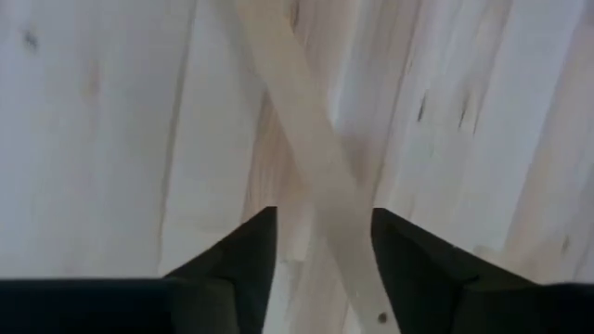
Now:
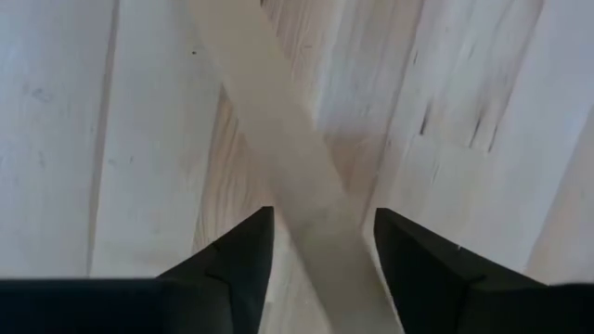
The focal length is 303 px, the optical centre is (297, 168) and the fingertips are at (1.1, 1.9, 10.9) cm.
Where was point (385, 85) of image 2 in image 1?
[389, 84]
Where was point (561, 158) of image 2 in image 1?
[530, 137]
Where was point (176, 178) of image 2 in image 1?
[229, 162]
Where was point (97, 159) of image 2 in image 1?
[169, 150]
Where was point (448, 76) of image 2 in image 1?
[439, 72]
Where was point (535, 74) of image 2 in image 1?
[506, 68]
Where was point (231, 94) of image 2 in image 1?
[272, 95]
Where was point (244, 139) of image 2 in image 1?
[282, 129]
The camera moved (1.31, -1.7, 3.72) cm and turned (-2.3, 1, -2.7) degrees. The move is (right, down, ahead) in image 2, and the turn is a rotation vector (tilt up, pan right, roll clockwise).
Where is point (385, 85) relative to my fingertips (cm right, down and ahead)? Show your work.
In image 1: (389, 84)
Lens distortion: small, but the shift is too small to rely on once the turn is undone
Depth ≈ 13.5 cm
Right of the camera = (x - centre x) · depth / focal length = (385 - 297) · 13.5 / 303 = 3.9 cm
Down from the camera = (y - centre y) · depth / focal length = (85 - 168) · 13.5 / 303 = -3.7 cm
Offset = (right, down, depth) - fingertips = (3.9, -3.7, 13.5) - (1.1, 1.9, 10.9) = (2.8, -5.6, 2.6) cm
If I closed now, would that point be between the fingertips? no
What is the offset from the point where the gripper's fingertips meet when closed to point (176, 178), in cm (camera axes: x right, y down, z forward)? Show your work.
In image 1: (229, 162)
Lens distortion: small
With the camera's turn undone = (229, 162) rotated by (2.3, -1, 2.7) degrees = (224, 146)
Parallax in x = 224 - 176 = 48 px
Pixels from centre = 224 - 297 = -73 px
Depth = (focal length · move right - pixels from centre · move ahead) / parallax = (303 · 1.31 - (-73) · 3.72) / 48 = (396.93 - (-271.56)) / 48 = 668.49 / 48 = 13.9 cm
Right of the camera = (x - centre x) · depth / focal length = (176 - 297) · 13.9 / 303 = -5.6 cm
Down from the camera = (y - centre y) · depth / focal length = (178 - 168) · 13.9 / 303 = 0.5 cm
Offset = (right, down, depth) - fingertips = (-5.6, 0.5, 13.9) - (1.1, 1.9, 10.9) = (-6.7, -1.4, 3.0) cm
If I closed now, would that point be between the fingertips? no
